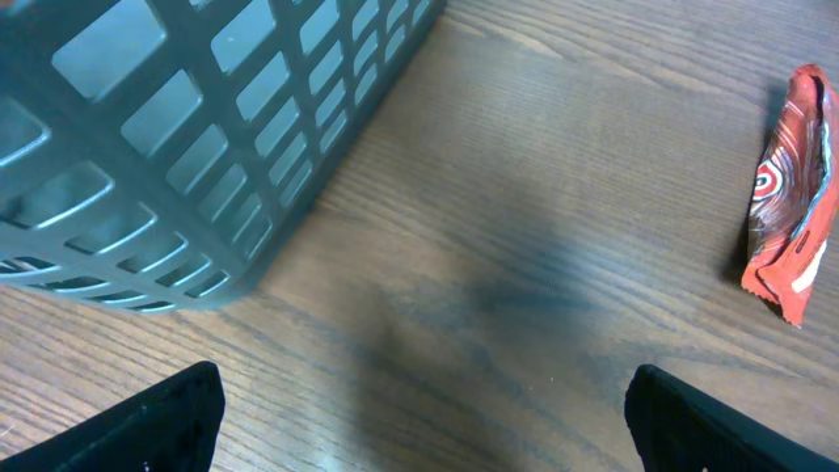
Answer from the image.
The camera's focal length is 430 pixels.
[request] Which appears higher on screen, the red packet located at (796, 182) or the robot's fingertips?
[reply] The red packet located at (796, 182).
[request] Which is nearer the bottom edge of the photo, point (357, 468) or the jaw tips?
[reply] Point (357, 468).
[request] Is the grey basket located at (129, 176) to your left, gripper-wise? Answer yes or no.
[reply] Yes.
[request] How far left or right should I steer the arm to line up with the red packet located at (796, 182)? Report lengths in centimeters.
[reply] Right by 21.8 cm.
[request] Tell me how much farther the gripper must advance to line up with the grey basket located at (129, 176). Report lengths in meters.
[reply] Approx. 0.035 m.
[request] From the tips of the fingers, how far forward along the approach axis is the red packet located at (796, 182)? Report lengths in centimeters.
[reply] Approx. 16.4 cm.
